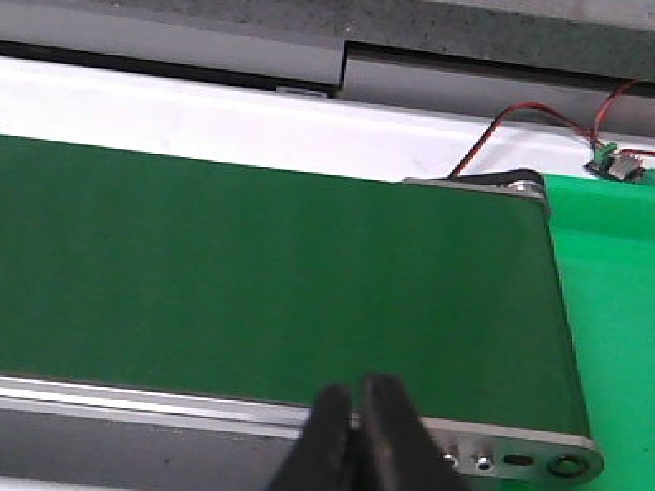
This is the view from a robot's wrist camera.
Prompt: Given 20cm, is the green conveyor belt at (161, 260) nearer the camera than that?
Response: No.

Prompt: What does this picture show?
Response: A dark green conveyor belt with metal edges sits on a white and bright green surface, with red and black wires and a small circuit board behind it and a blurry dark gripper at the bottom.

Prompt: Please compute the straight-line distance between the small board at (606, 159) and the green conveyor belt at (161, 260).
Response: 31.8cm.

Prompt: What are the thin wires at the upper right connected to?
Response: A small circuit board

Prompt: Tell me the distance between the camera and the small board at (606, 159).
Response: 53.5cm.

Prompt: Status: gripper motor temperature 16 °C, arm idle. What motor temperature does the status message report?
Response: The reported gripper motor temperature is 16 °C.

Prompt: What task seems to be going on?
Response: The gripper is positioned at an empty conveyor belt, but no clear task can be seen.

